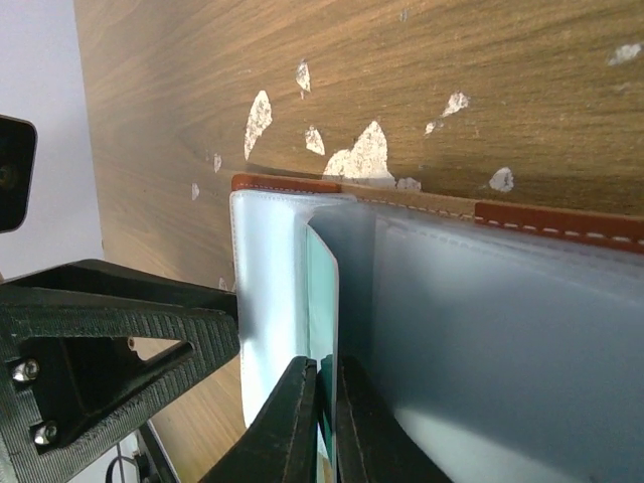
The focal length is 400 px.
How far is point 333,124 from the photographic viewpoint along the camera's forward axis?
0.351 feet

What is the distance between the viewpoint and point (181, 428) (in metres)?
0.29

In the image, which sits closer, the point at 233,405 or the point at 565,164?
the point at 565,164

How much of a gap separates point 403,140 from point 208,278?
0.463 ft

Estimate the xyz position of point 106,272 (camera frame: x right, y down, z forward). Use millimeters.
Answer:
(-89, 12, 160)

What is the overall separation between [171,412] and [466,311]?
11.84 inches

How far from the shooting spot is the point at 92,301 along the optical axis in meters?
0.12

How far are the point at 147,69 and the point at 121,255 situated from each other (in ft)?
0.71

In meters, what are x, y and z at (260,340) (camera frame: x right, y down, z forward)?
(-0.024, 0.037, 0.149)

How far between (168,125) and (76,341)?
13.0cm

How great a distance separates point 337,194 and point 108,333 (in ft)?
0.27

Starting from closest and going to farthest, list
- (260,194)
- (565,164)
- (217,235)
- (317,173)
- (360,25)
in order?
(565,164) → (360,25) → (317,173) → (260,194) → (217,235)

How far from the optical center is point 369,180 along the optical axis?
0.10 metres

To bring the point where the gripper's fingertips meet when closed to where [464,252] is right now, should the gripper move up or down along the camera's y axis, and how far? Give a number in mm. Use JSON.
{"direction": "up", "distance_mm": 31}

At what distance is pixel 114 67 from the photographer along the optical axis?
1.022 feet

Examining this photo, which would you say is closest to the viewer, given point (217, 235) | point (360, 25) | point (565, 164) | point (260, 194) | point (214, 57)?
point (565, 164)

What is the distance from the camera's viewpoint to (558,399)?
0.06 m

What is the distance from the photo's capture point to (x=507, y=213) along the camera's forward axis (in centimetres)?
7.0

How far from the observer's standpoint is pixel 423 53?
0.08 m

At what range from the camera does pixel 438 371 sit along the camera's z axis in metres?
0.08

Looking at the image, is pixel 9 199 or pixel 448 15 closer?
pixel 448 15

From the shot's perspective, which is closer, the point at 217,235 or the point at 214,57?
the point at 214,57

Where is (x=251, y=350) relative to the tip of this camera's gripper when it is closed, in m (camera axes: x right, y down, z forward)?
(-0.029, 0.009, 0.059)

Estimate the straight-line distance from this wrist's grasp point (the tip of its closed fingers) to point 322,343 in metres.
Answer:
0.008

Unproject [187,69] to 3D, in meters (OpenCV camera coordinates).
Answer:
(-0.065, -0.083, 0.187)

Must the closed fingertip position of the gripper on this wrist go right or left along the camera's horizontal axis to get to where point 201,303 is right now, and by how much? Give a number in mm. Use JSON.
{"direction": "left", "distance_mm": 50}

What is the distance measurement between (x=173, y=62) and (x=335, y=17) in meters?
0.13
